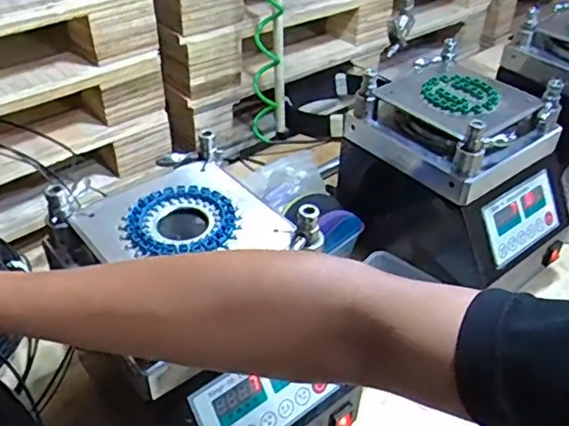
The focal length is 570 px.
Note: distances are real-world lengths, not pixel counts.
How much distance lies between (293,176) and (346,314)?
1.979 ft

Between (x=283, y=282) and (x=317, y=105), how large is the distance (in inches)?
44.04

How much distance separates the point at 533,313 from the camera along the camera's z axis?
0.878 ft

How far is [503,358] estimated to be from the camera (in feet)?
0.840

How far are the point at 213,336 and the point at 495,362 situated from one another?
0.480 feet

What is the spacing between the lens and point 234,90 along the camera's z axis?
116.6 cm

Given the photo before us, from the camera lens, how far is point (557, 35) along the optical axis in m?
0.980

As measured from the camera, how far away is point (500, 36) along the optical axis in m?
1.702

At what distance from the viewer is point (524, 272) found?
88.2 centimetres

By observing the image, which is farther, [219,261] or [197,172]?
[197,172]

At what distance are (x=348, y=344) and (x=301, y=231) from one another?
251 mm

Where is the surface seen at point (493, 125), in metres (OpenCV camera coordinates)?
(0.285, -0.119, 0.768)

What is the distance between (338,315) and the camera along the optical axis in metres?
0.299

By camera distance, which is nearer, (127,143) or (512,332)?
(512,332)

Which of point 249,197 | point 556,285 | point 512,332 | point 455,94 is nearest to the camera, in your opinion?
point 512,332

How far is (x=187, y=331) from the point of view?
0.312 m

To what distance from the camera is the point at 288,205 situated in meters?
0.849

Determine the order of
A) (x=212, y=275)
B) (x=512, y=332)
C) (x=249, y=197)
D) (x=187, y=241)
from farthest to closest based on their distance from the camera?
(x=249, y=197), (x=187, y=241), (x=212, y=275), (x=512, y=332)

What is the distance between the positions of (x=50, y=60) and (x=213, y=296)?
84.4cm

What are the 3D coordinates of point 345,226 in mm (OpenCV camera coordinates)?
(91, 20, 841)

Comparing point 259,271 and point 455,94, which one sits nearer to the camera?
point 259,271

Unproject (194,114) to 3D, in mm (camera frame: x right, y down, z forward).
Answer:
(-179, -195, 1121)

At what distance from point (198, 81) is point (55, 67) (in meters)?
0.255
